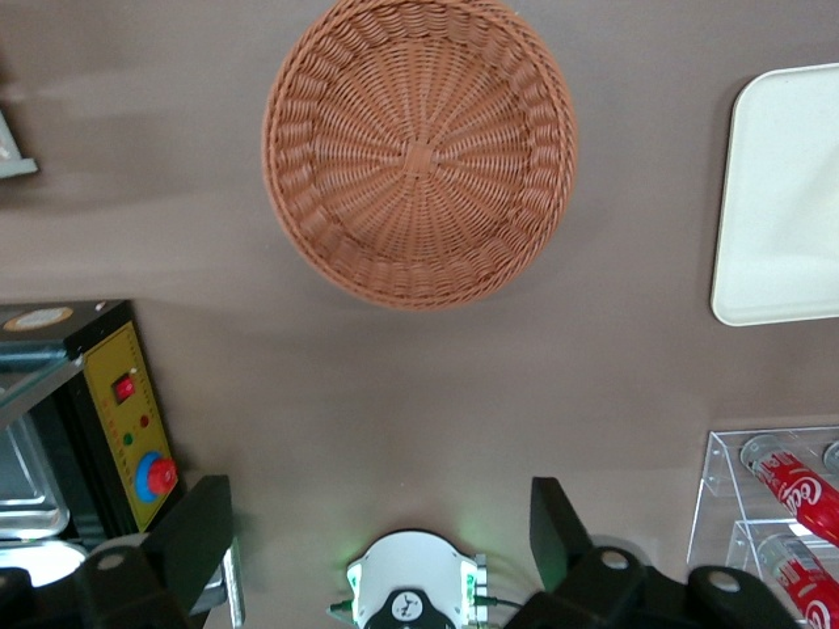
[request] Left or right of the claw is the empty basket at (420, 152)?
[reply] Right
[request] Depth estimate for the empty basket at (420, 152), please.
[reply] 508 millimeters
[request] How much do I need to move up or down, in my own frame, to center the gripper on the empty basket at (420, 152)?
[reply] Up 161 millimeters
